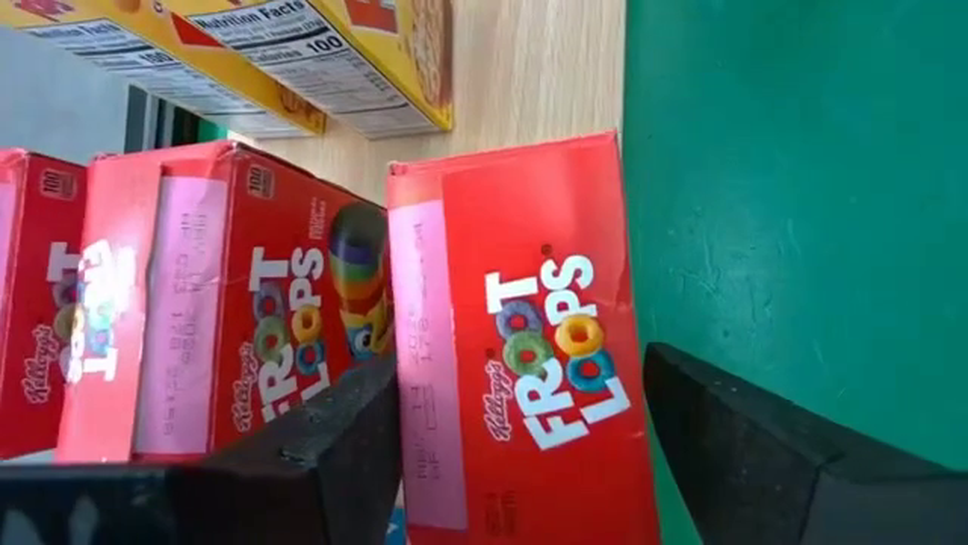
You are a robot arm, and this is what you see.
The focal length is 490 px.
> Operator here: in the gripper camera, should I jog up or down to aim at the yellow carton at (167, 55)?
up
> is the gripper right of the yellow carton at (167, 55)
yes
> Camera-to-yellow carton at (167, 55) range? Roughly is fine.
16 centimeters
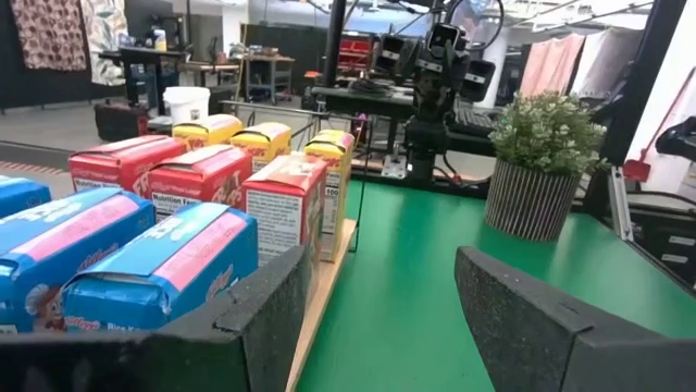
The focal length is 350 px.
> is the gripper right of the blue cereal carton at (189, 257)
yes
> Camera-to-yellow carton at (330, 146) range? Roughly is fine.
33 centimeters
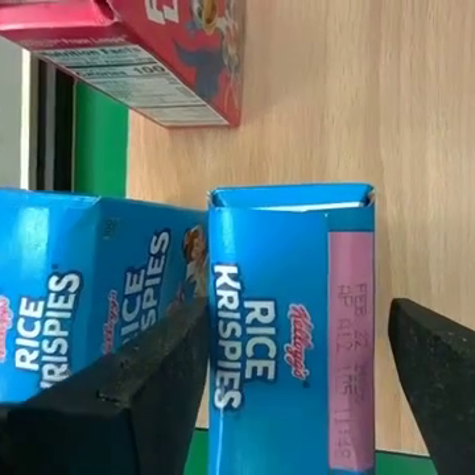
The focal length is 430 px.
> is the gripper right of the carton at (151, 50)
yes
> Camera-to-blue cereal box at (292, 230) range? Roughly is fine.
9 centimeters
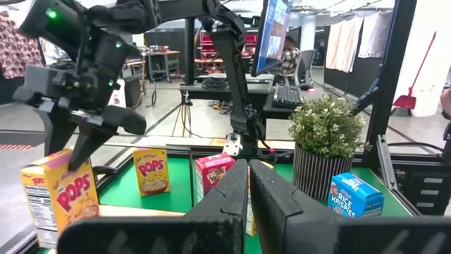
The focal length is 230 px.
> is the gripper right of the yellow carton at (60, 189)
yes
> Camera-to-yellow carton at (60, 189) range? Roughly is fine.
30 centimeters
